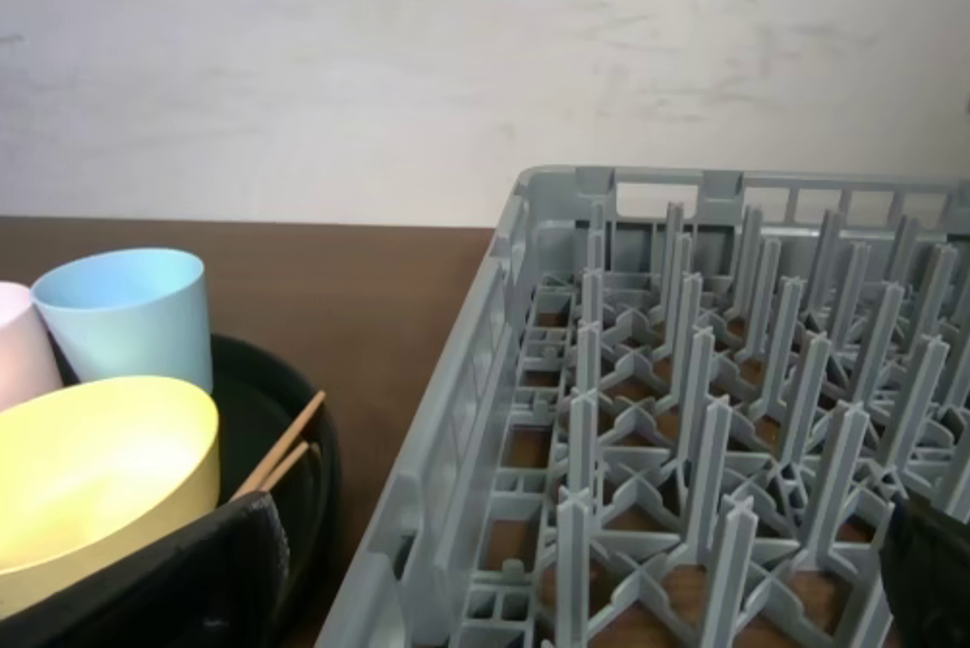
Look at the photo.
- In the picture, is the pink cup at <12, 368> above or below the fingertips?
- Above.
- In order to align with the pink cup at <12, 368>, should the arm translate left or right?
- Left.
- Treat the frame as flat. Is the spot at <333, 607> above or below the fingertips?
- Below.
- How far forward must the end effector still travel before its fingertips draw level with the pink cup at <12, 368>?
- About 7.3 inches.
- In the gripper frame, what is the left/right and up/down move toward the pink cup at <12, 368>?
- 10.9 inches left, 3.4 inches down.
